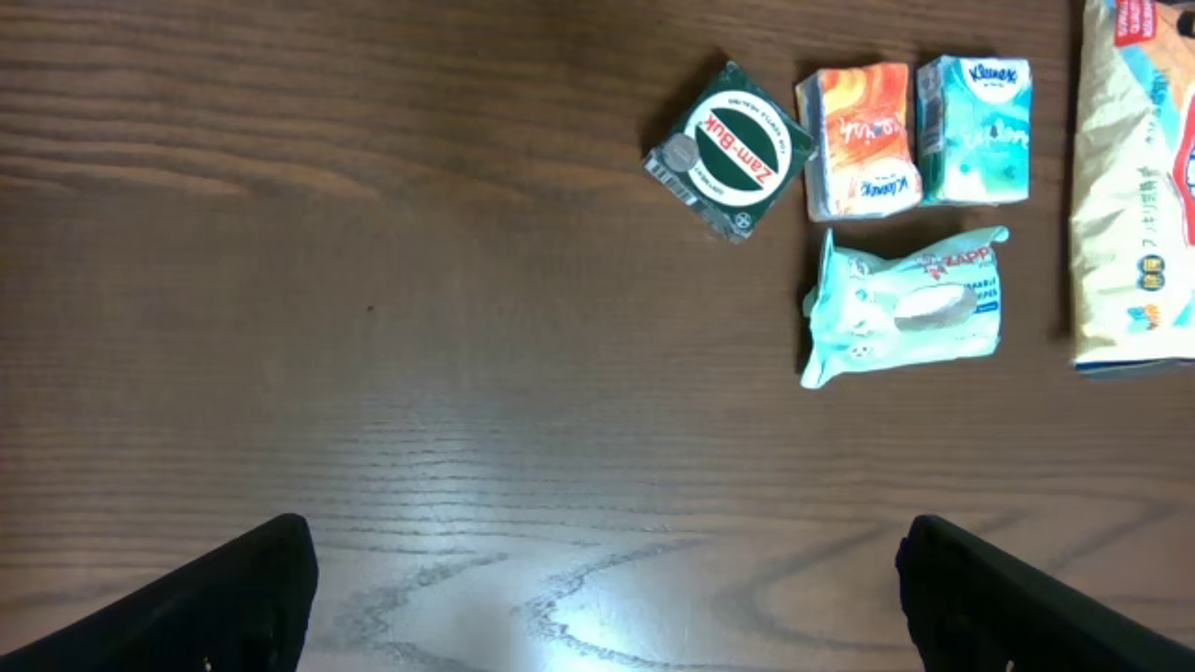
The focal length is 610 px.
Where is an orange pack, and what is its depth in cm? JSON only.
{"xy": [852, 101], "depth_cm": 29.7}
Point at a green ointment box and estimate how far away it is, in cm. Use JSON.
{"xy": [732, 155], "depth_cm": 29.5}
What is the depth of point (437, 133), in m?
0.297
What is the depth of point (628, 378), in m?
0.319
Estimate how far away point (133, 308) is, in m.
0.281
